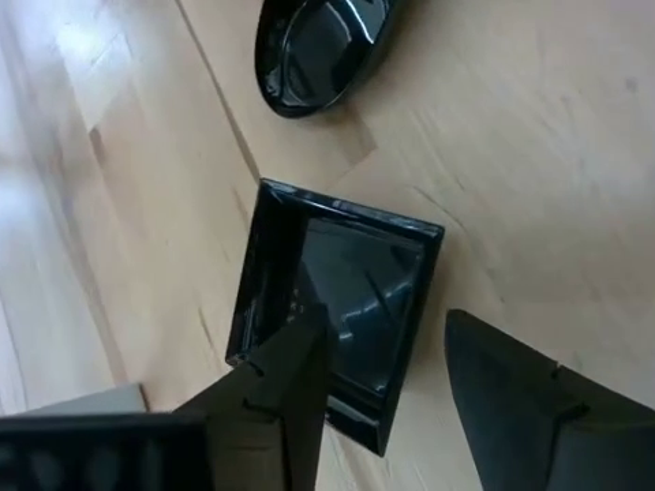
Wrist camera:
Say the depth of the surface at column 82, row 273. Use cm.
About 23.6 cm
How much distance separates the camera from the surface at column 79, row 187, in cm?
About 23.6 cm
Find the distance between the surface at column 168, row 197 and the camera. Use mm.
About 192 mm
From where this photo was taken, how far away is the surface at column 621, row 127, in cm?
About 9.5 cm
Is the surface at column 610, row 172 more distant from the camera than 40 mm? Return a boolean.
True
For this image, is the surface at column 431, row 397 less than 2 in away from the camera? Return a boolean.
False
